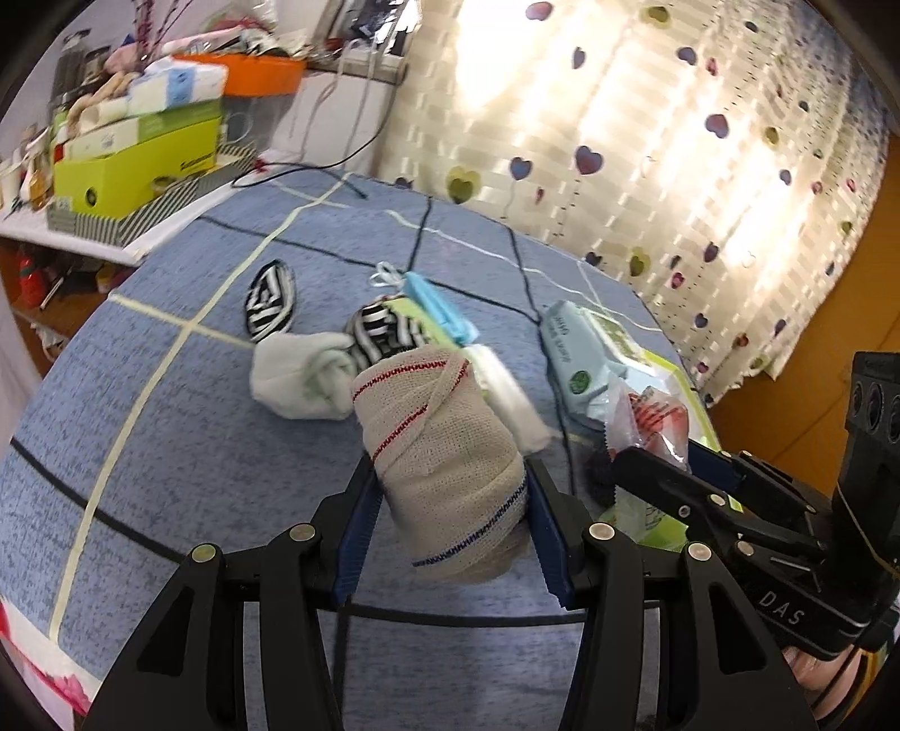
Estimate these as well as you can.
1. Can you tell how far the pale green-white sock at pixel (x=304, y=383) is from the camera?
0.188 m
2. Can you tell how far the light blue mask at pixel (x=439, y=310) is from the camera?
0.296 m
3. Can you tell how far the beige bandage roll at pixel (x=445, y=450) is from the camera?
0.097 m
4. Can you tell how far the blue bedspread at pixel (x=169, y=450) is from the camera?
0.156 m
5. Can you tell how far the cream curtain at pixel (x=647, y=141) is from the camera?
0.493 m
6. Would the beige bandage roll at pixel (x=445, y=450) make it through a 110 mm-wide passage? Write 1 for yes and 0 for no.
1
